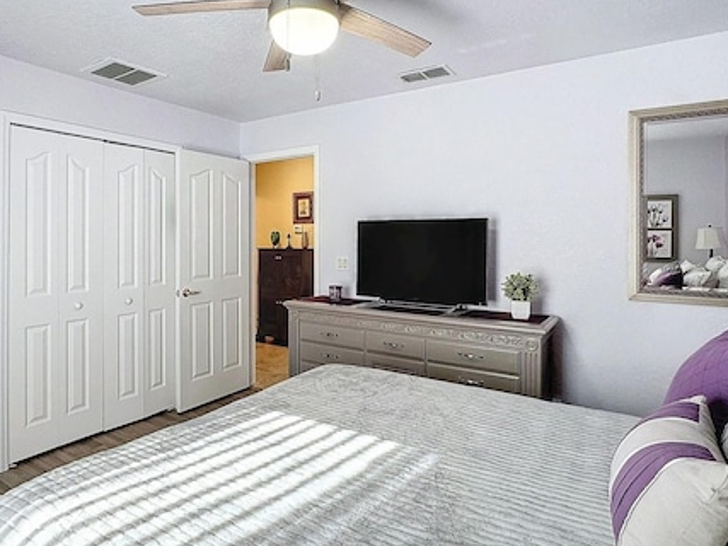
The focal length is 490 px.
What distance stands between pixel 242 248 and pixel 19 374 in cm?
202

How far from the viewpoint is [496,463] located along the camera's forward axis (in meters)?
1.61

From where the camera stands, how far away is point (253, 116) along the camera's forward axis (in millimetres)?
4274

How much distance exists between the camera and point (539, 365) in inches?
114

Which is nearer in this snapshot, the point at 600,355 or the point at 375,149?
the point at 600,355

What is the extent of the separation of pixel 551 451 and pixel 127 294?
3048mm

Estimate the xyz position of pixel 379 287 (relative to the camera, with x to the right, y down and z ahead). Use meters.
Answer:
(0.10, 0.10, 3.74)

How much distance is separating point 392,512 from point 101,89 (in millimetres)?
3373

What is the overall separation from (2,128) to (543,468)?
3.31 meters

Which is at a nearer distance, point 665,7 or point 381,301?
point 665,7

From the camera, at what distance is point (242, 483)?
4.57 feet

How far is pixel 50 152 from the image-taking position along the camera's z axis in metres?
3.00

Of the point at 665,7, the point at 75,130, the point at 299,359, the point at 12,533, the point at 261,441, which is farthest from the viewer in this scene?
the point at 299,359

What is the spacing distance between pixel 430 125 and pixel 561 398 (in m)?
2.08

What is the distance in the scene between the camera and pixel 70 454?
3146 millimetres

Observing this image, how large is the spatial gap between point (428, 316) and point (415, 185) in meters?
1.05

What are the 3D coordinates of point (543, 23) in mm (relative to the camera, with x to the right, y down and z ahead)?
(923, -1303, 2516)

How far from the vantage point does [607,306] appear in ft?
10.2

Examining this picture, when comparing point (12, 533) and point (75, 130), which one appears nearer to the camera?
point (12, 533)

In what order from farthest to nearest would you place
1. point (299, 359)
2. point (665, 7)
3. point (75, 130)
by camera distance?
1. point (299, 359)
2. point (75, 130)
3. point (665, 7)

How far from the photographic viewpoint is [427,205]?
3686mm

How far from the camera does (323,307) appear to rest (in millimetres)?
3630

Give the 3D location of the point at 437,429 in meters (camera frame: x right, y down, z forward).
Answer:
(0.26, 0.57, 1.86)
